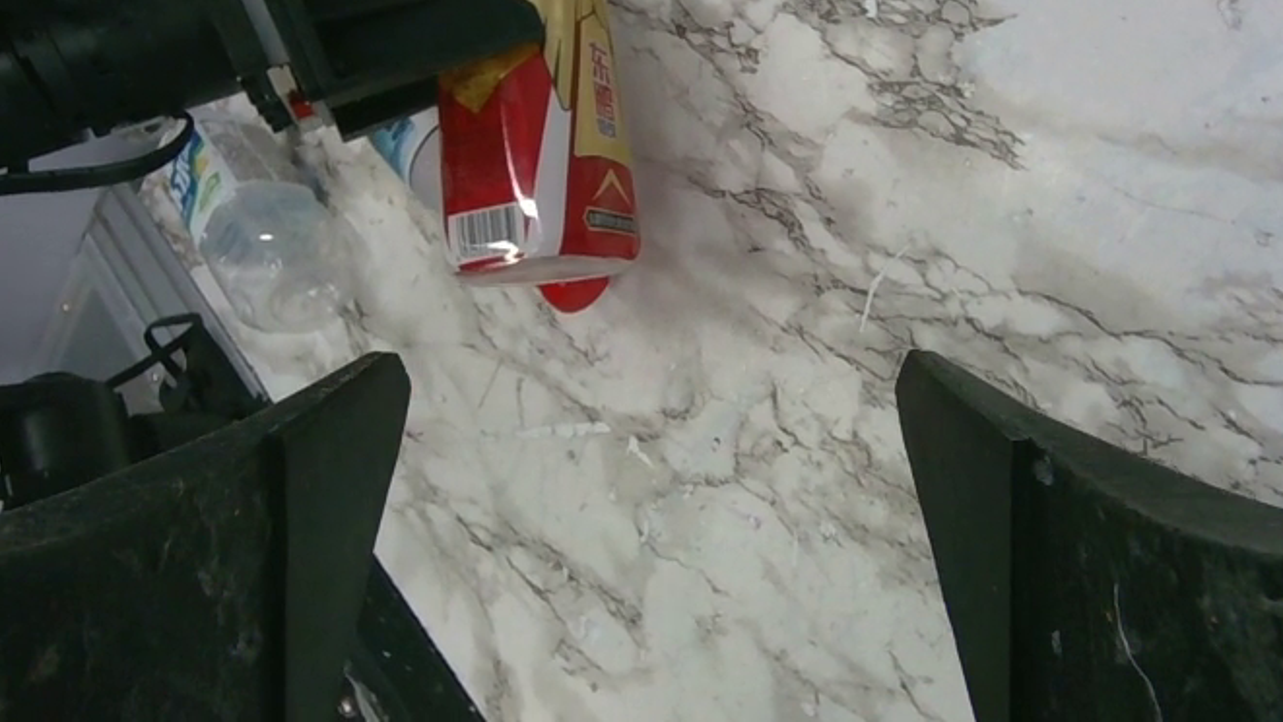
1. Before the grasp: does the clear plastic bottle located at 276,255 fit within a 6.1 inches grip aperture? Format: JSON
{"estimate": true}
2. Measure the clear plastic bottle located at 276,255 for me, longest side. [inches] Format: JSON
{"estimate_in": 5.4}
